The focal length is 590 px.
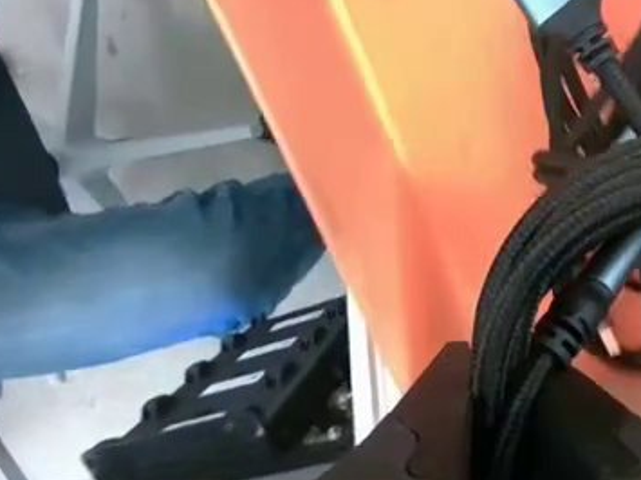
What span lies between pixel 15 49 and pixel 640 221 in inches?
49.44

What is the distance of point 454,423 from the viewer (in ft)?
0.23

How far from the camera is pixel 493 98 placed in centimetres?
19.1

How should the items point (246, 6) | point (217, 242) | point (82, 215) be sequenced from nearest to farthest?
point (246, 6), point (217, 242), point (82, 215)

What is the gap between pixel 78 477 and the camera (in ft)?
4.81

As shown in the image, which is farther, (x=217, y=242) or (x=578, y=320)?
(x=217, y=242)

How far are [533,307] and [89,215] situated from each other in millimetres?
535

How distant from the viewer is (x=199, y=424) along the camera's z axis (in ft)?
1.01

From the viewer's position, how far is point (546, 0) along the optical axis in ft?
0.31

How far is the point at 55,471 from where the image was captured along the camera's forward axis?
58.69 inches

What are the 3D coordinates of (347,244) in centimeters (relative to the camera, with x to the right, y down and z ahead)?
(0.8, 0.1, 16.1)

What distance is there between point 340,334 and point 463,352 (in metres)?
0.26

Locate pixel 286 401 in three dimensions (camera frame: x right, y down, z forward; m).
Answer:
(-0.016, 0.082, 0.300)

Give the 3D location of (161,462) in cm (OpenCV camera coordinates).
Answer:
(-7.9, 11.4, 31.2)

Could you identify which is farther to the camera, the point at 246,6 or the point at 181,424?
the point at 181,424

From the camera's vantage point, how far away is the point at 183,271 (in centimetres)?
51.5

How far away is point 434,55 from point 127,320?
415 mm

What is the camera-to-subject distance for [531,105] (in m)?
0.19

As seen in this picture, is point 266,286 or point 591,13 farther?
point 266,286

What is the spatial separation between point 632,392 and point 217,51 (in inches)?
40.17

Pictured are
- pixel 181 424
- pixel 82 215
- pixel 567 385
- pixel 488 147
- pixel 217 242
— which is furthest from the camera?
pixel 82 215

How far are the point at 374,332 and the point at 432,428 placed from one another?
0.09 m

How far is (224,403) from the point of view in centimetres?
33.1
